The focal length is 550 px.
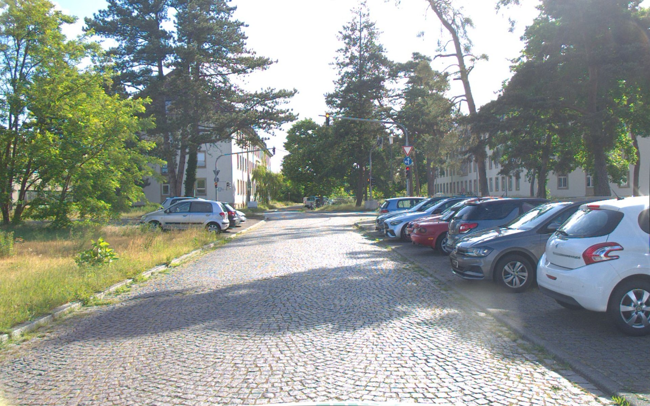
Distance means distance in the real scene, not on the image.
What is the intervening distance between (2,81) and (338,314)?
21962 mm

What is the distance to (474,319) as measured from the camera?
23.2 ft

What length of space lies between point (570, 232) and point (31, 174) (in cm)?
2209

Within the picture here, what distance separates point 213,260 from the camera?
14151 millimetres

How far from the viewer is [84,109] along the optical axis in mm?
22189

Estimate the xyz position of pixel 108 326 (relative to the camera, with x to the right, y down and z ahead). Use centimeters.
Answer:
(-280, 152, 690)

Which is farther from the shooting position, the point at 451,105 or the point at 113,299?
the point at 451,105

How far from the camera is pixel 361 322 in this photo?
6709 mm

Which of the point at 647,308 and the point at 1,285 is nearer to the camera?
the point at 647,308

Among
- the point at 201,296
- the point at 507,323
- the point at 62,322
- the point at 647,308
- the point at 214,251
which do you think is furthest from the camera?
the point at 214,251

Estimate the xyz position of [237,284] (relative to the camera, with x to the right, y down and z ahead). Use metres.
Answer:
(-1.69, 1.47, 10.01)

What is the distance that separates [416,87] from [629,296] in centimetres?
6437

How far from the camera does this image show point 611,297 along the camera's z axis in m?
6.07

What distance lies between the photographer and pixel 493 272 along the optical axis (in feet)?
29.4

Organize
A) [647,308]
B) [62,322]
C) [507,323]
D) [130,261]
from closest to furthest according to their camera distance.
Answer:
[647,308], [507,323], [62,322], [130,261]

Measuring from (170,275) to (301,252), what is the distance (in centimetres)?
436

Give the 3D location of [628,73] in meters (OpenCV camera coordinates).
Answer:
(12.04, -4.86, 22.04)

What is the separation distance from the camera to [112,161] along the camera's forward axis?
22228mm

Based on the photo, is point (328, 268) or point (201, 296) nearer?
point (201, 296)

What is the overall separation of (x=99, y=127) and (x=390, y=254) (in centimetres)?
1323

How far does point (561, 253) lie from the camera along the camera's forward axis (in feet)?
22.7

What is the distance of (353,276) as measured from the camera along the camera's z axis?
10.7 m

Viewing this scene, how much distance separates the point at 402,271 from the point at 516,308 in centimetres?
408
